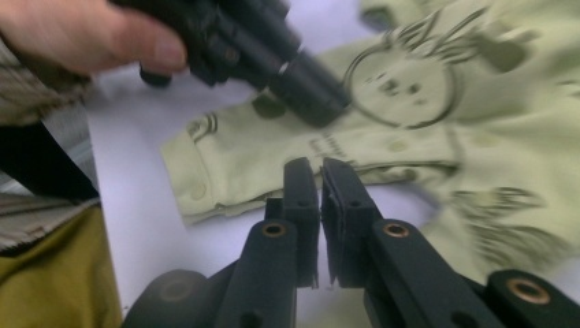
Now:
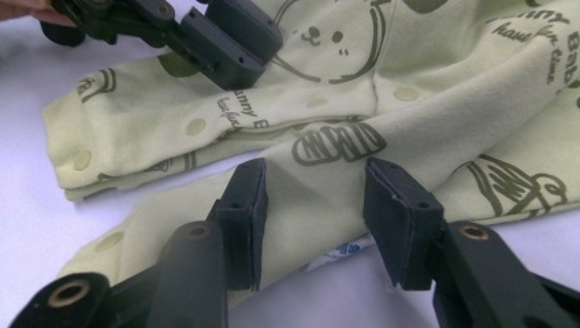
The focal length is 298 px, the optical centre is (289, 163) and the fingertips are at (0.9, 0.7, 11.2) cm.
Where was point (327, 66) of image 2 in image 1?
[405, 113]
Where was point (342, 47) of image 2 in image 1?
[419, 97]
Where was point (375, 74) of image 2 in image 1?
[453, 122]
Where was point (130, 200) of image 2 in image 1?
[234, 225]
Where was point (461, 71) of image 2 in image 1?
[540, 124]
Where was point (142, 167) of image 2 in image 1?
[250, 197]
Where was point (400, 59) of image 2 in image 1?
[476, 110]
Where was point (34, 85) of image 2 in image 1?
[141, 125]
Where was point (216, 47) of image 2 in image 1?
[310, 90]
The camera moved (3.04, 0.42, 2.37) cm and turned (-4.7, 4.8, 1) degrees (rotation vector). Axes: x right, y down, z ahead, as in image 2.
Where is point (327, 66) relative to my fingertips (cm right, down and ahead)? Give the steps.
Match in image 1: (405, 113)
Lens distortion: small
Without the rotation = (405, 113) rotated by (4.7, -4.8, -1) degrees = (378, 87)
Parallax in x = 378 - 327 = 51 px
Pixels from centre = 378 - 289 = 89 px
Depth = (focal length * move right - pixels from centre * move ahead) / parallax = (298 * 3.04 - 89 * 2.37) / 51 = (905.92 - 210.93) / 51 = 694.99 / 51 = 13.6 cm
Right of the camera = (x - centre x) * depth / focal length = (327 - 289) * 13.6 / 298 = 1.7 cm
Down from the camera = (y - centre y) * depth / focal length = (66 - 163) * 13.6 / 298 = -4.4 cm
Offset = (right, down, depth) - fingertips = (1.7, -4.4, 13.6) - (0.9, 0.7, 11.2) = (0.8, -5.1, 2.4) cm
Would closing now pinch that exact spot? no
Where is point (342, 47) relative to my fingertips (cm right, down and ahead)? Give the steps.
Match in image 1: (419, 97)
Lens distortion: small
Without the rotation = (419, 97) rotated by (4.7, -4.8, -1) degrees = (391, 71)
Parallax in x = 391 - 342 = 49 px
Pixels from centre = 391 - 289 = 102 px
Depth = (focal length * move right - pixels from centre * move ahead) / parallax = (298 * 3.04 - 102 * 2.37) / 49 = (905.92 - 241.74) / 49 = 664.18 / 49 = 13.6 cm
Right of the camera = (x - centre x) * depth / focal length = (342 - 289) * 13.6 / 298 = 2.4 cm
Down from the camera = (y - centre y) * depth / focal length = (47 - 163) * 13.6 / 298 = -5.3 cm
Offset = (right, down, depth) - fingertips = (2.4, -5.3, 13.6) - (0.9, 0.7, 11.2) = (1.5, -6.0, 2.4) cm
Would closing now pinch that exact spot? no
